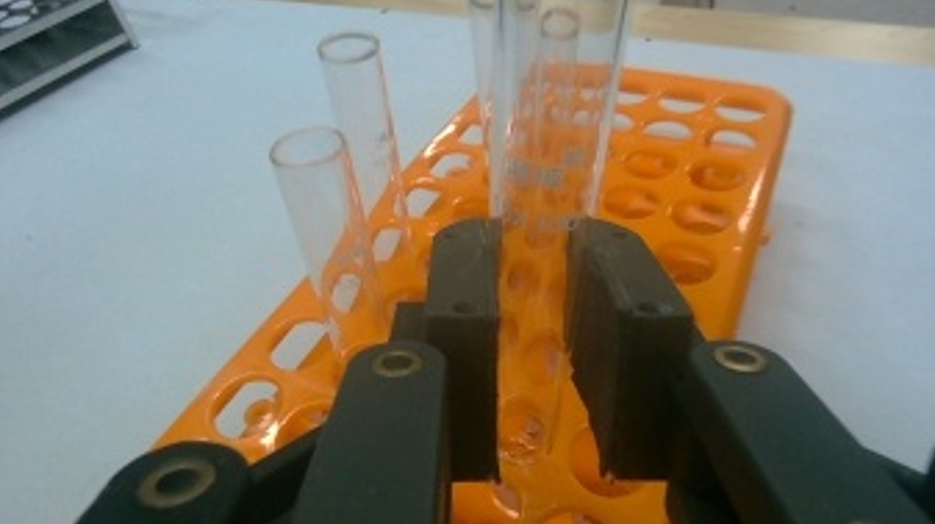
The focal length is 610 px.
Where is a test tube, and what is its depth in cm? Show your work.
Pixel: (309, 156)
Edges: (301, 249), (365, 229)
Span in the image = sqrt((365 - 301)^2 + (249 - 229)^2) = 67 px
Physical span ≈ 1.4 cm
Distance = focal length * physical span / span in the image = 610 * 1.4 / 67 = 12.7 cm
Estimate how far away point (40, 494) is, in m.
0.198
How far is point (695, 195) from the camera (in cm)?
19.4
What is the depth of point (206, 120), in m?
0.365
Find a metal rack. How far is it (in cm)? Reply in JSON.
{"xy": [12, 18], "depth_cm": 39.1}
